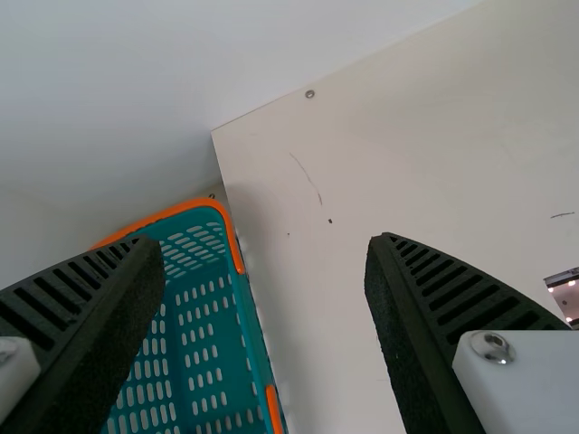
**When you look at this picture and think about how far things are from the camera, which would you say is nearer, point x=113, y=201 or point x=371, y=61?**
point x=371, y=61

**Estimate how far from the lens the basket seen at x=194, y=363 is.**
22.9 in

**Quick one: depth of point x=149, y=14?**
15.5 in

